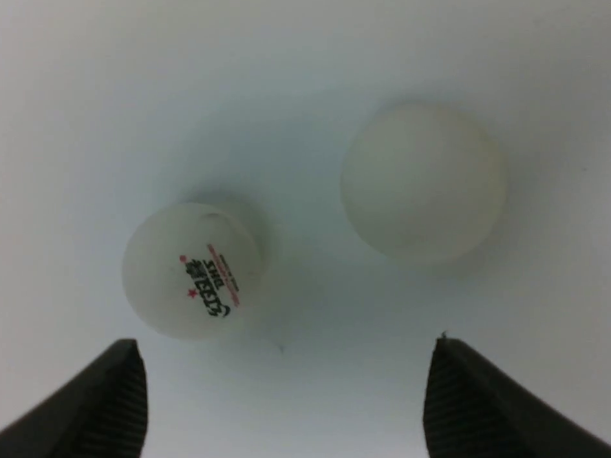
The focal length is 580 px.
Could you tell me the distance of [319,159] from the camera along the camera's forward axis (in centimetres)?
20.7

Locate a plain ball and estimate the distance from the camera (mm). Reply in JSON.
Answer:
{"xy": [423, 183], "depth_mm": 194}

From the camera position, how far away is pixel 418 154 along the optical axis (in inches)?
7.70

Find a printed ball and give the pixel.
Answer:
(192, 271)

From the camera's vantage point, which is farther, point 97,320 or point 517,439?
point 97,320

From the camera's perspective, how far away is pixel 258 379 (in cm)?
20.3

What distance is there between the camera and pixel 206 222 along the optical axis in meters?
0.19

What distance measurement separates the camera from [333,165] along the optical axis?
20.5cm

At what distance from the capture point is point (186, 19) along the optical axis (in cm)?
23.2

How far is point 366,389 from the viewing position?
0.19 metres

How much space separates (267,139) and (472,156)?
0.07m

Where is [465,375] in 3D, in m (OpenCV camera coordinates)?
(0.027, 0.025, 0.100)

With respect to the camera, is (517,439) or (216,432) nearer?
(517,439)

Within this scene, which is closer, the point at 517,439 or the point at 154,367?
the point at 517,439

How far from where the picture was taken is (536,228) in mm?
182

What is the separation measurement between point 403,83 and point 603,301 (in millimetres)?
92

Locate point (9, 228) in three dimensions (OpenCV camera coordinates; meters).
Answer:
(-0.129, 0.000, 0.250)

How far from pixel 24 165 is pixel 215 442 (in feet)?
0.48

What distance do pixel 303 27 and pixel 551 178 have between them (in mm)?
101
